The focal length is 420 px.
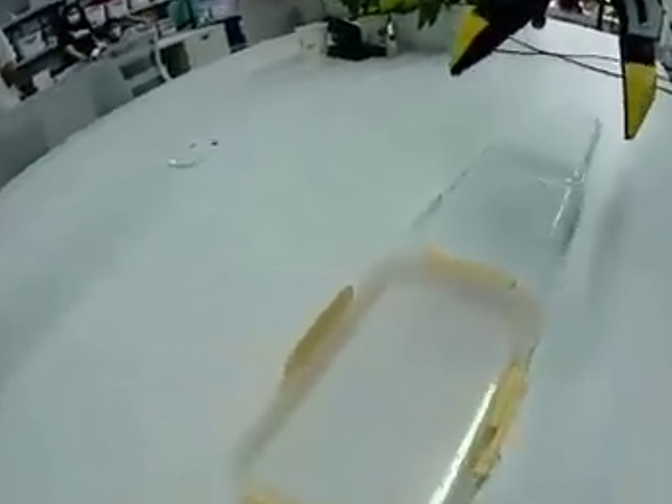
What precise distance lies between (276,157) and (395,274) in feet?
0.76

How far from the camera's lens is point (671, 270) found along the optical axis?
24.0 cm

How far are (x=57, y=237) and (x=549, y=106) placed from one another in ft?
2.14

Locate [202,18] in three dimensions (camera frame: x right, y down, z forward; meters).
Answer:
(-1.500, -2.729, 4.000)

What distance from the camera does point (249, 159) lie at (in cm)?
44.6

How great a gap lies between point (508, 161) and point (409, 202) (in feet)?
0.42

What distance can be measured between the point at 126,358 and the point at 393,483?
0.19 metres

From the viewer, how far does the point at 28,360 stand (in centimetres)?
26.0

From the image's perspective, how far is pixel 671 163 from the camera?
37.7cm

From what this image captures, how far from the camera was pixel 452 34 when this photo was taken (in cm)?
76.4

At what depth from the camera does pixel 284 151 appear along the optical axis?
0.45 meters

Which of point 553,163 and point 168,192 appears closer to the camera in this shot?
point 553,163

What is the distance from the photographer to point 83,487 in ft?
0.57

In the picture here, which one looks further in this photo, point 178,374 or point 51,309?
point 51,309

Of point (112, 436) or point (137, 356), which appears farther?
point (137, 356)

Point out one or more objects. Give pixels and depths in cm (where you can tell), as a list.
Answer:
- clear container [393,426]
- white table [129,309]: 28.1 cm

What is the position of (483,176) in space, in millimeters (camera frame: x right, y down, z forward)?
(130, -72, 353)

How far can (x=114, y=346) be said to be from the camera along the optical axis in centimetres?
25.4
